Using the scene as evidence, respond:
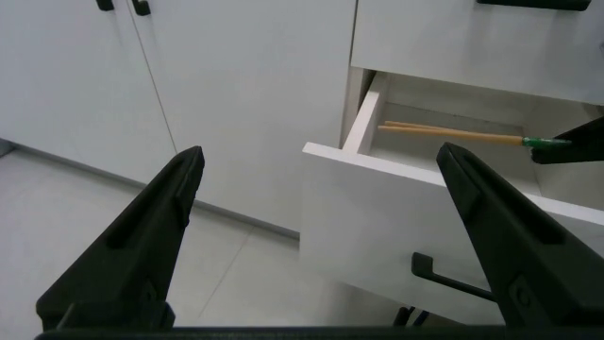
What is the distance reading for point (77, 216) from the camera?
0.84 metres

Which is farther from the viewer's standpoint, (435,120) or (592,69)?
(435,120)

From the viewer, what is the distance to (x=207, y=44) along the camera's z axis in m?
0.50

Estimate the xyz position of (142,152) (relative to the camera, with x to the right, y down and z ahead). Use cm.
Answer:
(-38.4, -5.4, 73.6)

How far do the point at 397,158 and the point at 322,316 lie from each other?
1.220ft

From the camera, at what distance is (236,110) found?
0.56 meters

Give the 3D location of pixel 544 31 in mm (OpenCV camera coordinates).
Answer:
(279, -164, 347)

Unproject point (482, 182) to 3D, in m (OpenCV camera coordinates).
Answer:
(0.062, 0.003, 0.104)

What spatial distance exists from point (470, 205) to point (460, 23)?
1.159 ft

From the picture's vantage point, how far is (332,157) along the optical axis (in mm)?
283

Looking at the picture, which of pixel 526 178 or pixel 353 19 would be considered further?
pixel 526 178

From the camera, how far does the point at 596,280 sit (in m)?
0.07

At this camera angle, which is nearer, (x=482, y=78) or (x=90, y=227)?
(x=482, y=78)

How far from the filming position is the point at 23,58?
68.2cm

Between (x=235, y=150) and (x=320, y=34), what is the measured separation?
0.29 metres

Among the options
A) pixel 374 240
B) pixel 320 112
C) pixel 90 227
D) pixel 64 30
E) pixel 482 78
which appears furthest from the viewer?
pixel 90 227

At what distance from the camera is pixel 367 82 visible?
48.0 centimetres

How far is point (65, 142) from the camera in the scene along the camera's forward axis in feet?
2.71

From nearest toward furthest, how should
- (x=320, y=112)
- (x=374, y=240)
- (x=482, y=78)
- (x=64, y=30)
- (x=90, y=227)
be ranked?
(x=374, y=240), (x=482, y=78), (x=320, y=112), (x=64, y=30), (x=90, y=227)

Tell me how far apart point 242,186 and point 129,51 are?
13.29 inches

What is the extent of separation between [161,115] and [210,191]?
0.668 ft

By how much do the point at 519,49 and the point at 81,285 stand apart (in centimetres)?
46.5

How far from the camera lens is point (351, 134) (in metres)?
0.39
